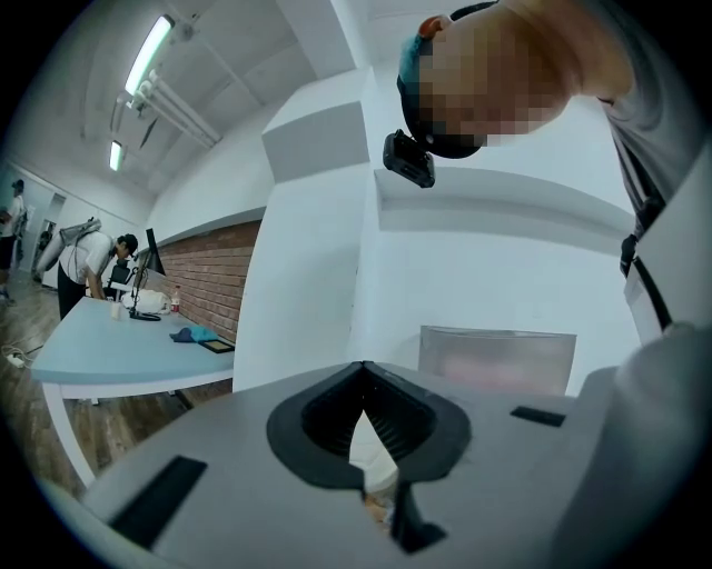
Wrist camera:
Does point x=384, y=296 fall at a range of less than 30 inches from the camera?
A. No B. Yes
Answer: B
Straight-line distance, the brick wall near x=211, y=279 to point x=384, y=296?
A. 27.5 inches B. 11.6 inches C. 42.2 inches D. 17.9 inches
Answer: C
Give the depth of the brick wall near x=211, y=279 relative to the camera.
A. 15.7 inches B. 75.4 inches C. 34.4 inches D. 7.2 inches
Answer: C
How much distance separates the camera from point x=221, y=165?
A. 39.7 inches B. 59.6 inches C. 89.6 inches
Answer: A
